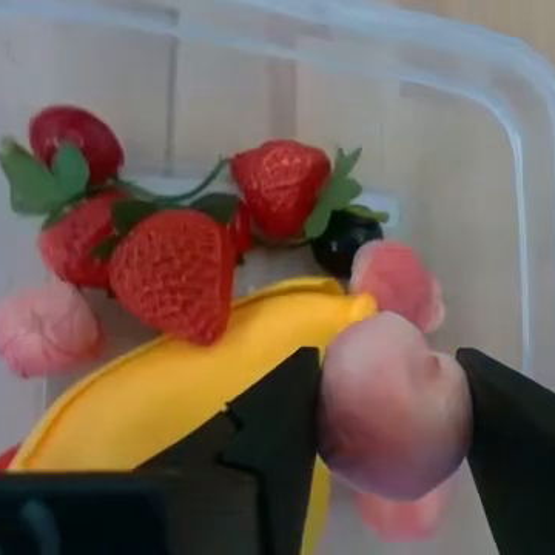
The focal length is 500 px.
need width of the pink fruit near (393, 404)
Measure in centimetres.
2.7 centimetres
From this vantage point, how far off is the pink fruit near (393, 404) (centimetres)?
8.7 centimetres
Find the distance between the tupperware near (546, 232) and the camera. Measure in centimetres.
19.8 centimetres
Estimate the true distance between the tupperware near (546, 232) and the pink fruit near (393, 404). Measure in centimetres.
14.0 centimetres
